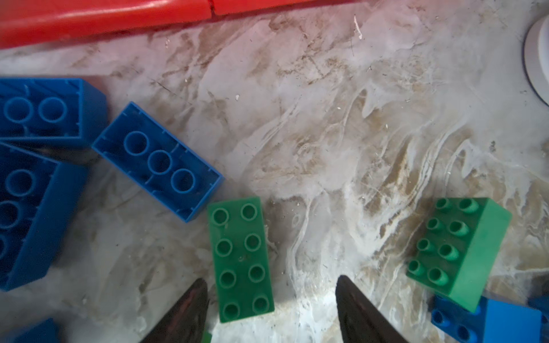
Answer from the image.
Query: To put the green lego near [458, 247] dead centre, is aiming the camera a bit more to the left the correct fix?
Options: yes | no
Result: no
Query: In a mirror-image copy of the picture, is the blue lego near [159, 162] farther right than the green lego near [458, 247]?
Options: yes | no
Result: yes
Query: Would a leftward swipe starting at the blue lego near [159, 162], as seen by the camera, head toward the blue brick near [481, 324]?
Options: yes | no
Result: no
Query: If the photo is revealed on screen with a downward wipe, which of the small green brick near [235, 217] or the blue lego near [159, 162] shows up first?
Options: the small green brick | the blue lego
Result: the blue lego
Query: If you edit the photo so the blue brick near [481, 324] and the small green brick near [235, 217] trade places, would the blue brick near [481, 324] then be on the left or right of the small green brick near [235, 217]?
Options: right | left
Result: left
